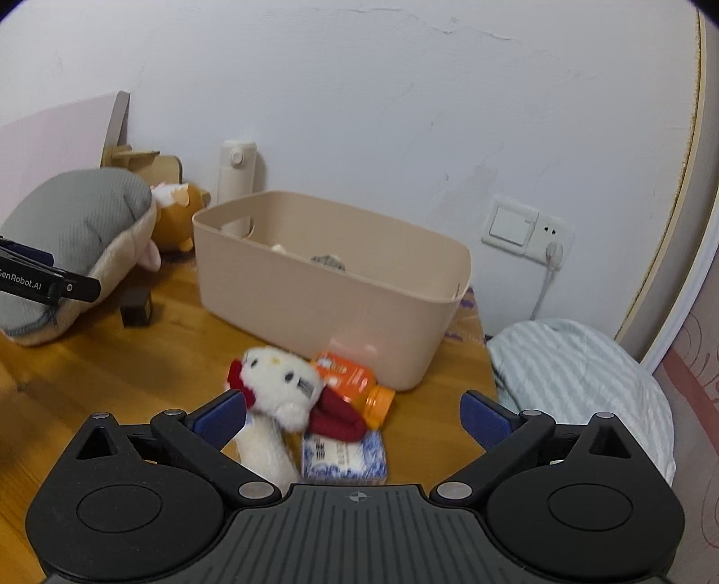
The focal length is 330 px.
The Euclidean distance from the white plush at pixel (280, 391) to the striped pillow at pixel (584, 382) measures 0.380 meters.
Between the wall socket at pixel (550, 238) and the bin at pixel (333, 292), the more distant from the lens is the wall socket.
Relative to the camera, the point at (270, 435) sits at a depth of 0.239 meters.
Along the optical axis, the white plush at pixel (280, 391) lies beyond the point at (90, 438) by 0.167 meters.
